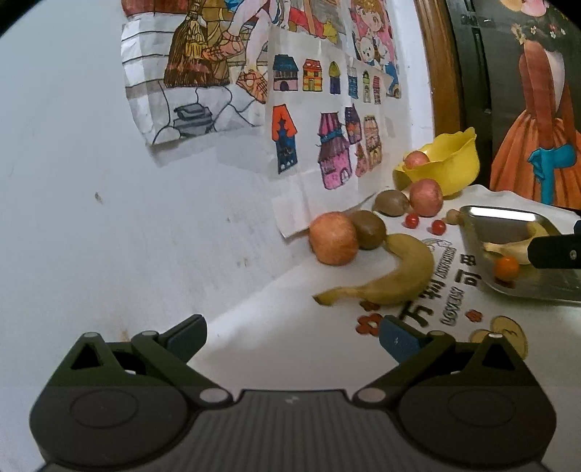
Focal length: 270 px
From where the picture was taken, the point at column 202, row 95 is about 20.5 cm away.
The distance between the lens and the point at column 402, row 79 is 56.8 cm.
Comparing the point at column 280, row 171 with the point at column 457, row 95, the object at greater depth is the point at column 457, row 95.
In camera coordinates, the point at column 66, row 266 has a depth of 14.9 cm.
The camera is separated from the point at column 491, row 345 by 7.3 cm.
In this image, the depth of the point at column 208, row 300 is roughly 26.0 cm.
